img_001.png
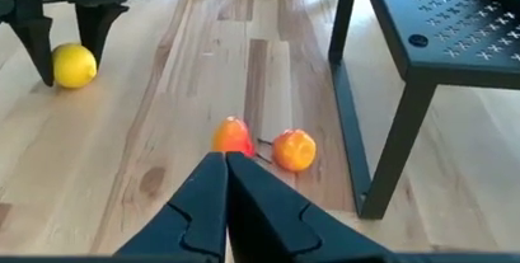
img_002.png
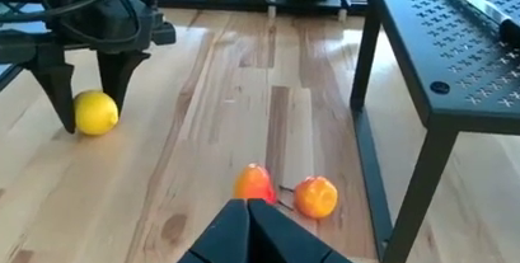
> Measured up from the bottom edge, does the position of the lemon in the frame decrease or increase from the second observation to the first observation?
increase
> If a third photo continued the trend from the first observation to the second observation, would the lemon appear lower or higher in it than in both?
lower
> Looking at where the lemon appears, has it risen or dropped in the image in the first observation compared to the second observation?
risen
